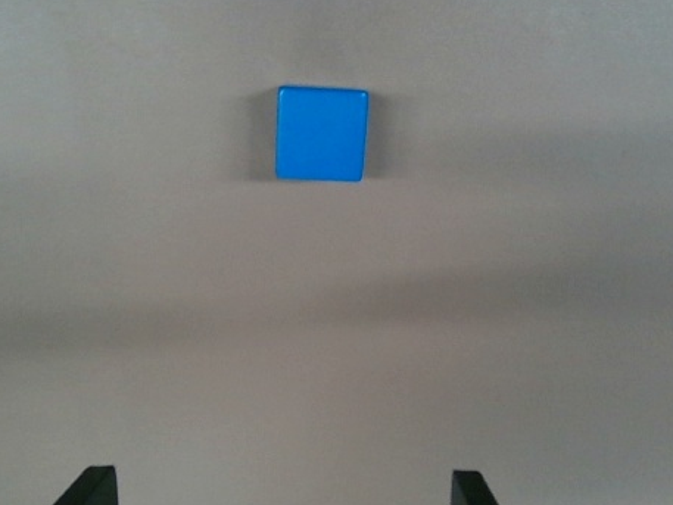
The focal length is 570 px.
(1) Tell me how far it is between the point at (183, 80) and the blue block at (324, 134).
Solution: roughly 10.2 centimeters
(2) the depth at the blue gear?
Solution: can't see any blue gear
(3) In three-dimensional space, how far apart are the point at (224, 326) and the point at (355, 93)?
Solution: roughly 18.5 centimeters
(4) Can you estimate how far the point at (374, 424) is from the point at (411, 454)?
Solution: roughly 4.1 centimeters
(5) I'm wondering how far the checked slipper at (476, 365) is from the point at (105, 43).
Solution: not in view
